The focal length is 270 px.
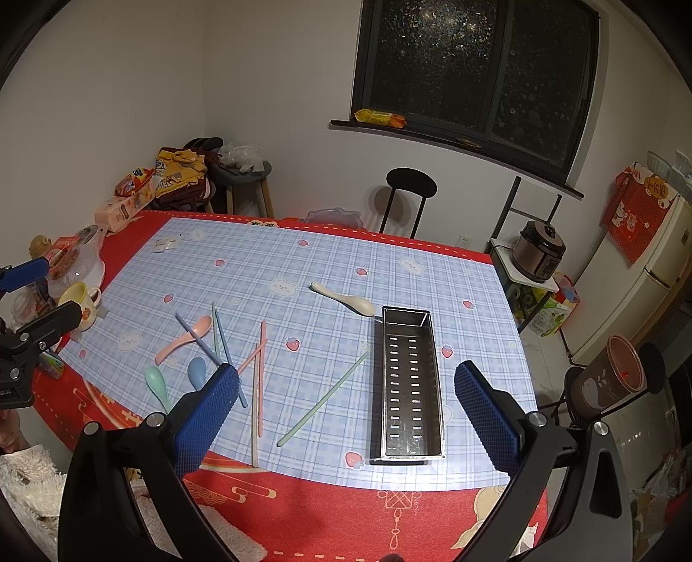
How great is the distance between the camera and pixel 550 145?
3.543ft

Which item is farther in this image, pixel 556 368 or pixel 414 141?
pixel 556 368

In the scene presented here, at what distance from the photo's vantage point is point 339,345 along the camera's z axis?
481 mm

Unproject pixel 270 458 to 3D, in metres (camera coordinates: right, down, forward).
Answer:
(-0.109, 0.251, 0.321)

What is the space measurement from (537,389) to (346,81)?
1973 millimetres

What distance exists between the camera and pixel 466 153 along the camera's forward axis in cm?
115.4

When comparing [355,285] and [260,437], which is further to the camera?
[355,285]

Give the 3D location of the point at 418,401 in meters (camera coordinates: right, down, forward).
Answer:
(0.125, 0.192, 0.407)

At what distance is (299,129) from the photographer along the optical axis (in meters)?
1.194

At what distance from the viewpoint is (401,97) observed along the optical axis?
1101 mm

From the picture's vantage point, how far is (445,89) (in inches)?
40.47

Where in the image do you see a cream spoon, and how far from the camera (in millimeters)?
[346, 298], 550 millimeters

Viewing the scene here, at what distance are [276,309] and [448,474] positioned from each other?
1.455ft

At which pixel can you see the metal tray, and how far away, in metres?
(408, 385), 0.430 metres

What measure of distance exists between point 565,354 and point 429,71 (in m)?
1.981

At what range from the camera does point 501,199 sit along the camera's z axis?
50.56 inches

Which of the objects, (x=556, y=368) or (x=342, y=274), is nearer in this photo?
(x=342, y=274)

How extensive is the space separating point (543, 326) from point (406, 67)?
178.2cm

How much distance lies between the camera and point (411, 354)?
477 mm
